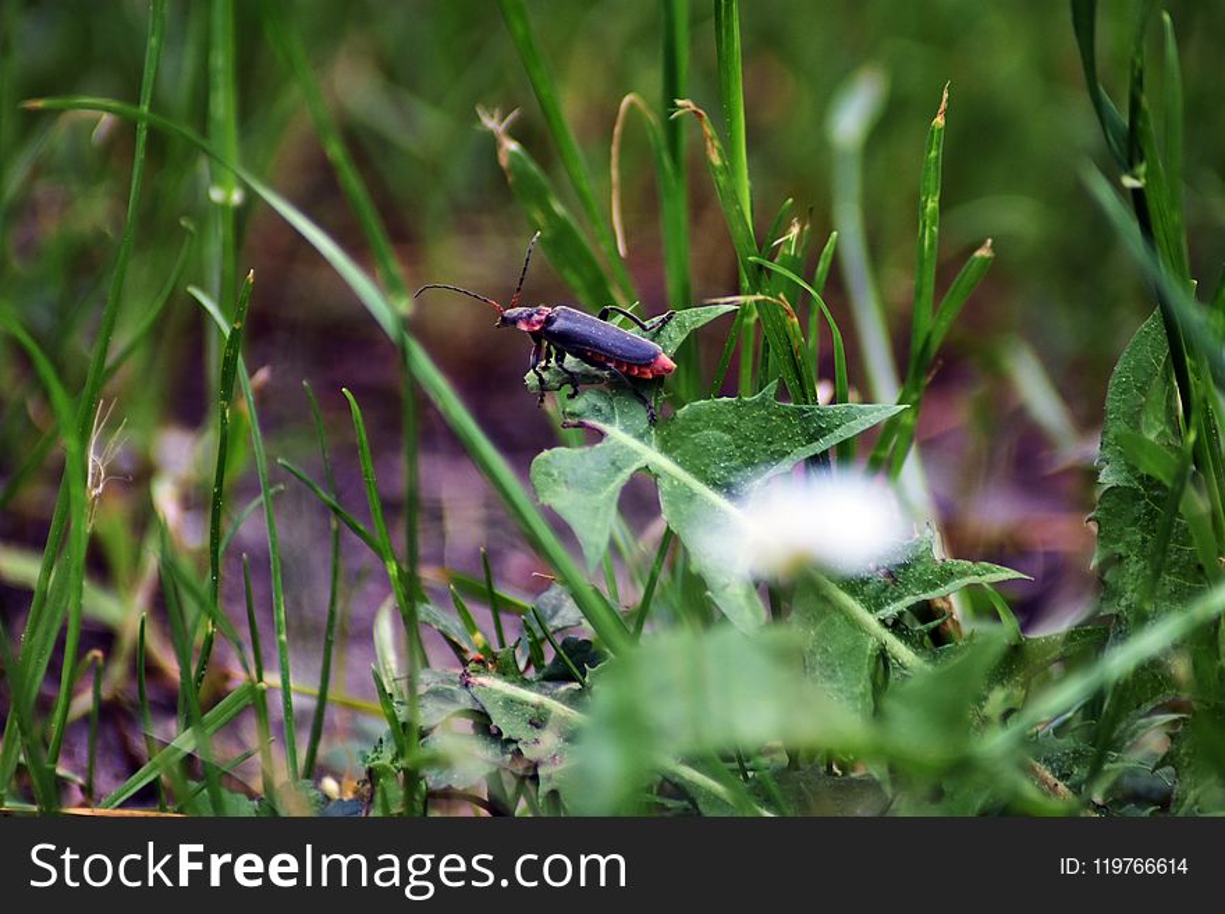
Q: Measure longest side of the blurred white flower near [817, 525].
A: 1.3 cm
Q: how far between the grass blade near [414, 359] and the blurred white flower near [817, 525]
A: 3.3 cm
